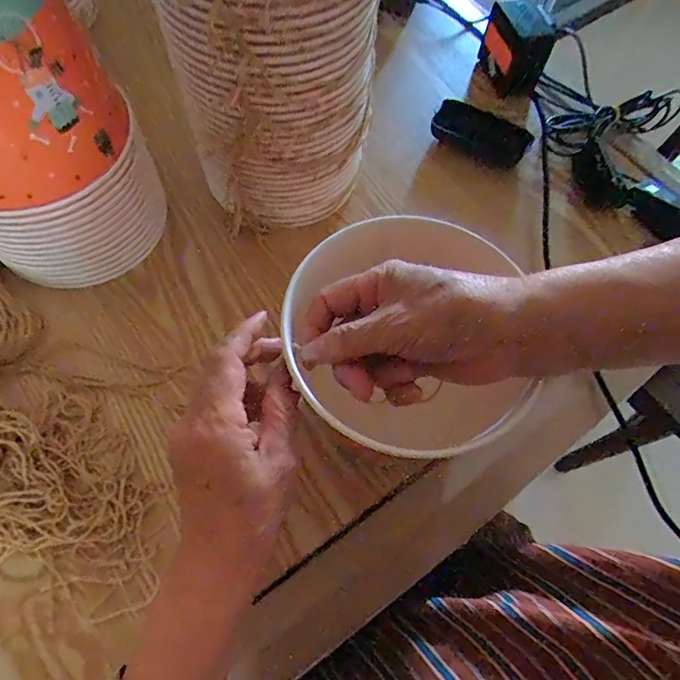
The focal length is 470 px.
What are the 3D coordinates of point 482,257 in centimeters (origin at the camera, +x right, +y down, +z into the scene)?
(9.8, -5.7, 32.6)

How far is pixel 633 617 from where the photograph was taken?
0.29 meters

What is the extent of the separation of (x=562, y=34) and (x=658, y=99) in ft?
0.47

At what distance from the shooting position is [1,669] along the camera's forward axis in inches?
12.58

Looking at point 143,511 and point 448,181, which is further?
point 448,181

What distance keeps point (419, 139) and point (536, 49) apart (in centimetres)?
16.5

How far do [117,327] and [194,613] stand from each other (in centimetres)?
24.7

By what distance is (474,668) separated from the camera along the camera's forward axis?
313mm

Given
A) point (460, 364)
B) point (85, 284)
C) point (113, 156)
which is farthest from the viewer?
point (85, 284)

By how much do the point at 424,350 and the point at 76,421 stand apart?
294 millimetres

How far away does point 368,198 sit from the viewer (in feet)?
1.68

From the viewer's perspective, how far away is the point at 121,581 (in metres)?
0.34

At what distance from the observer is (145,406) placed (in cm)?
39.8

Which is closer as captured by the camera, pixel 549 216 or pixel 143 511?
pixel 143 511

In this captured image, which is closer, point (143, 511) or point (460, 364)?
point (460, 364)

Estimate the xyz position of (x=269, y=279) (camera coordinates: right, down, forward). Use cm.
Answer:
(-6.8, -5.9, 46.1)

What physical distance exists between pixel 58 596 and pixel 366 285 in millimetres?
310

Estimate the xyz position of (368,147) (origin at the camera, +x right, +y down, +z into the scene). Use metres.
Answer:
(0.032, -0.217, 0.534)

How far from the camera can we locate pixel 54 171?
13.36 inches

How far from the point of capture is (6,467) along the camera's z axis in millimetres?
350

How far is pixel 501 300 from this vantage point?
0.24 meters

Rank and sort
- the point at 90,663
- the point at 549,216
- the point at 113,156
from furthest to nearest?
the point at 549,216 → the point at 113,156 → the point at 90,663

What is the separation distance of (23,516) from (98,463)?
59mm
